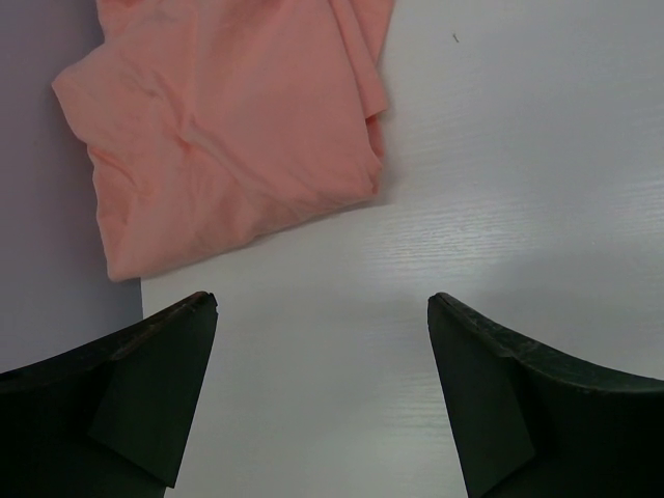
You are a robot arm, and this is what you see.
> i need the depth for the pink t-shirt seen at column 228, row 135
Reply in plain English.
About 27.6 centimetres.
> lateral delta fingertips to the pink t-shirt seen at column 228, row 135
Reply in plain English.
6.6 centimetres to the left, roughly.
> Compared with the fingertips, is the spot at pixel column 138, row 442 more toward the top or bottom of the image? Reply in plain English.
The spot at pixel column 138, row 442 is closer to the bottom edge than the fingertips.
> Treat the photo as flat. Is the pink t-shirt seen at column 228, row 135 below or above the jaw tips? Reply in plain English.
In the photo, the pink t-shirt seen at column 228, row 135 is above the jaw tips.
